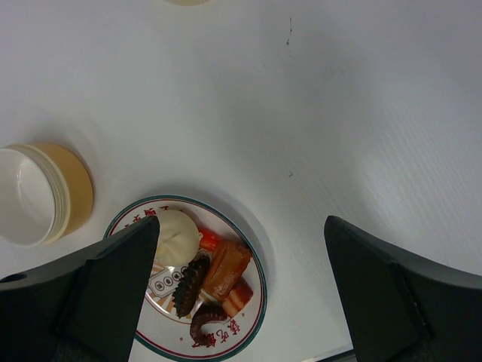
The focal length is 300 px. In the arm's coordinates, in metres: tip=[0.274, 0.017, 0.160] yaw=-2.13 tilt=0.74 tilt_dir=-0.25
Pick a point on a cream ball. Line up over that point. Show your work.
Cream ball: pixel (177, 234)
Where the gripper would land: (283, 178)
Gap right in the image ≈ -0.094 m
Gap up in the image ≈ -0.049 m
Image right, in the arm's axes = (cos(yaw), sin(yaw)) = (cos(-2.13), sin(-2.13)) = (-0.531, -0.848)
Image up, in the arm's axes = (-sin(yaw), cos(yaw)) = (0.848, -0.531)
Move = gap right * image right + gap up * image up = -0.094 * (-0.531, -0.848) + (-0.049) * (0.848, -0.531) = (0.008, 0.106) m
Target = tip + move = (0.274, 0.017) + (0.008, 0.106) = (0.282, 0.123) m
Length of the move = sqrt(0.008^2 + 0.106^2) = 0.106 m
Lined up before moving (within 0.02 m)? 0.106 >= 0.02, so no
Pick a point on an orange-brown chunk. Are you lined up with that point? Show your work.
Orange-brown chunk: pixel (226, 268)
Where the gripper would land: (283, 178)
Gap right in the image ≈ -0.052 m
Gap up in the image ≈ -0.087 m
Image right, in the arm's axes = (cos(yaw), sin(yaw)) = (cos(-2.13), sin(-2.13)) = (-0.531, -0.848)
Image up, in the arm's axes = (-sin(yaw), cos(yaw)) = (0.848, -0.531)
Move = gap right * image right + gap up * image up = -0.052 * (-0.531, -0.848) + (-0.087) * (0.848, -0.531) = (-0.046, 0.090) m
Target = tip + move = (0.274, 0.017) + (-0.046, 0.090) = (0.228, 0.107) m
Length of the move = sqrt((-0.046)^2 + 0.090^2) = 0.101 m
Lined up (within 0.02 m)? 0.101 >= 0.02, so no
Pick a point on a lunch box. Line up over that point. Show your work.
Lunch box: pixel (38, 196)
Where the gripper would land: (283, 178)
Gap right in the image ≈ -0.300 m
Gap up in the image ≈ -0.029 m
Image right, in the arm's axes = (cos(yaw), sin(yaw)) = (cos(-2.13), sin(-2.13)) = (-0.531, -0.848)
Image up, in the arm's axes = (-sin(yaw), cos(yaw)) = (0.848, -0.531)
Move = gap right * image right + gap up * image up = -0.300 * (-0.531, -0.848) + (-0.029) * (0.848, -0.531) = (0.135, 0.270) m
Target = tip + move = (0.274, 0.017) + (0.135, 0.270) = (0.409, 0.287) m
Length of the move = sqrt(0.135^2 + 0.270^2) = 0.302 m
Lined up before moving (within 0.02 m)? 0.302 >= 0.02, so no
